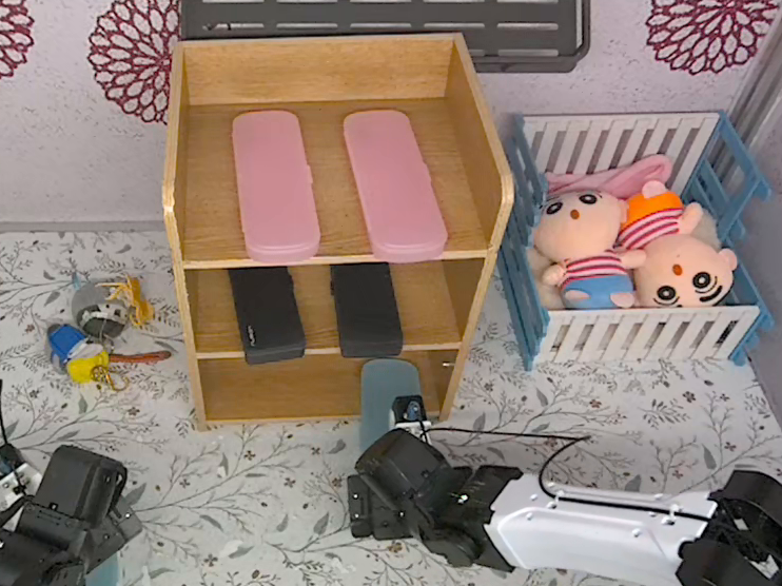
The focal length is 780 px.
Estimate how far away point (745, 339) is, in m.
1.04
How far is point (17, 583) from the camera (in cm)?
56.3
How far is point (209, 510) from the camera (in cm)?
94.3
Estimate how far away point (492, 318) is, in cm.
113.4
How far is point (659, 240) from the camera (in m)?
1.04
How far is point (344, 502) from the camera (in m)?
0.94
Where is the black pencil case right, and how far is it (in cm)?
(370, 286), 92.5 cm
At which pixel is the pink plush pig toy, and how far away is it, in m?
(578, 222), 1.030 m
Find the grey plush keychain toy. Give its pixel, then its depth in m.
(99, 318), 1.052 m
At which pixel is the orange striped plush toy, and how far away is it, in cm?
(675, 261), 100.7 cm
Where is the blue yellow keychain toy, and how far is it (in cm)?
(86, 362), 103.4 cm
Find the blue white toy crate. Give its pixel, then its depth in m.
(717, 170), 1.154 m
